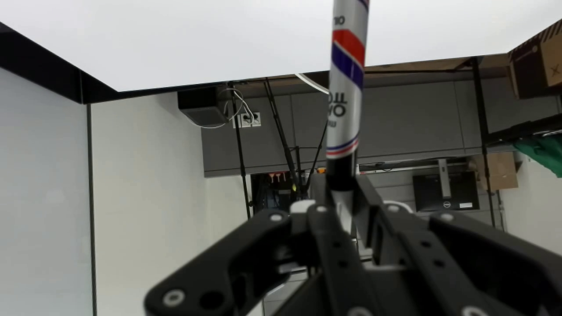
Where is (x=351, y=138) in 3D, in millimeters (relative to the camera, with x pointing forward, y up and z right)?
(151, 10, 32)

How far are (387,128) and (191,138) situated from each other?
1734 mm

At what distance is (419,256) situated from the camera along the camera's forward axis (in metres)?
0.092

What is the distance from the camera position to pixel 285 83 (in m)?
2.998

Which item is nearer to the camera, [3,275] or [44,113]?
[3,275]

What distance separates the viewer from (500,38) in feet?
1.909

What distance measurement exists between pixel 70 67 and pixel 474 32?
3.597 ft

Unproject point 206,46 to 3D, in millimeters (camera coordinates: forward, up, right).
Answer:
(506, 178, -120)

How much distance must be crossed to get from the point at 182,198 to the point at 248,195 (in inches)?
37.86

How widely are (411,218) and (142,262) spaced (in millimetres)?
1602

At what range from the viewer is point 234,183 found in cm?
306.8

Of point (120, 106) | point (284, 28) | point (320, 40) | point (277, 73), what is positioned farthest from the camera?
point (120, 106)

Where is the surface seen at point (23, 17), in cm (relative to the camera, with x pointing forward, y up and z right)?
(39.1, 17.2, -31.4)

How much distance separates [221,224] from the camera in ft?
9.962

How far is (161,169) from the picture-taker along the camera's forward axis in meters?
1.846

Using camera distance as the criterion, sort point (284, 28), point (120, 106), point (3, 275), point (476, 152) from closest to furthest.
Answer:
1. point (284, 28)
2. point (3, 275)
3. point (120, 106)
4. point (476, 152)

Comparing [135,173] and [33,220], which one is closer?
[33,220]

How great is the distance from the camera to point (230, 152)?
289.8cm

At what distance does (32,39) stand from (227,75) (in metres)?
0.305

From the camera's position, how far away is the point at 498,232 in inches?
4.39

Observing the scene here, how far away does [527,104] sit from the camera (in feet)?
9.162

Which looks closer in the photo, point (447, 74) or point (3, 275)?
point (3, 275)

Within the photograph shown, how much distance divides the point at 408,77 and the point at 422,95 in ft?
0.681
